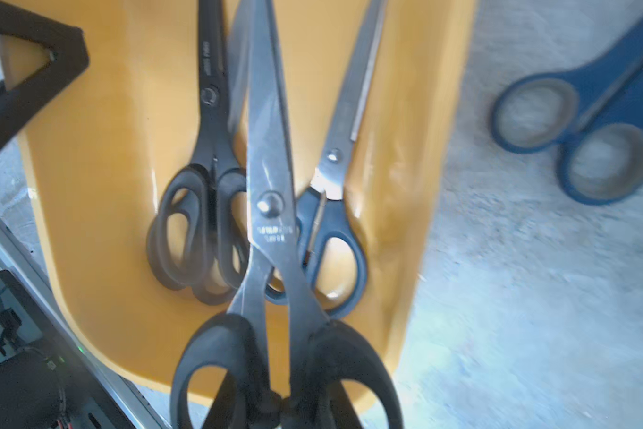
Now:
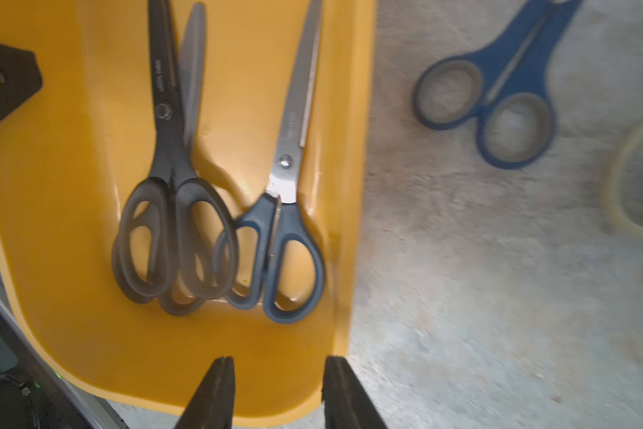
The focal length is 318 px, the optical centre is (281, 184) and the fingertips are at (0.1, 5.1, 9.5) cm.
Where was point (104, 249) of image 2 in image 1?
[139, 233]
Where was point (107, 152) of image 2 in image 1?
[147, 135]
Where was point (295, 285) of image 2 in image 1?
[333, 283]
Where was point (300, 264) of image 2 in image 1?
[341, 262]
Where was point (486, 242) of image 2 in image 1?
[549, 276]
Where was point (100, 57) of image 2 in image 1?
[145, 35]
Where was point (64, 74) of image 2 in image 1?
[108, 53]
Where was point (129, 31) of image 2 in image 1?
[177, 9]
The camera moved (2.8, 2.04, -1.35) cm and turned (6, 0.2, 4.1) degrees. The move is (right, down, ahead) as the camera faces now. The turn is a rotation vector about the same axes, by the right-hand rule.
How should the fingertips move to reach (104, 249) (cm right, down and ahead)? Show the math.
In image 1: (139, 233)
Lens distortion: small
With the camera's turn undone = (139, 233) rotated by (-6, -0.2, -4.1) degrees = (139, 278)
Shift in x = 139 - 104 = 35 px
Pixels from centre = 139 - 281 = -142 px
Depth = (focal length * move right - pixels from centre * move ahead) / shift = (318 * 2.8 - (-142) * (-1.35)) / 35 = (890.4 - 191.7) / 35 = 698.7 / 35 = 20.0 cm
Right of the camera: about -11.2 cm
Down from the camera: about 3.8 cm
From the fingertips = (right, down, depth) - fingertips = (-11.2, 3.8, 20.0) - (0.1, 5.1, 9.5) = (-11.3, -1.3, 10.5) cm
If I closed now, would that point be between the fingertips? no
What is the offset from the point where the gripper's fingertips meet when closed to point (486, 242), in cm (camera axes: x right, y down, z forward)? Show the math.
In image 1: (549, 276)
Lens distortion: small
With the camera's turn undone = (549, 276) rotated by (-6, -0.2, -4.1) degrees = (563, 293)
Shift in x = 563 - 486 = 77 px
Pixels from centre = 563 - 281 = 282 px
Depth = (focal length * move right - pixels from centre * move ahead) / shift = (318 * 2.8 - 282 * (-1.35)) / 77 = (890.4 - (-380.7)) / 77 = 1271.1 / 77 = 16.5 cm
Right of the camera: about 10.6 cm
Down from the camera: about 2.8 cm
From the fingertips = (right, down, depth) - fingertips = (10.6, 2.8, 16.5) - (0.1, 5.1, 9.5) = (10.5, -2.3, 7.0) cm
If I closed now, would that point be between the fingertips? no
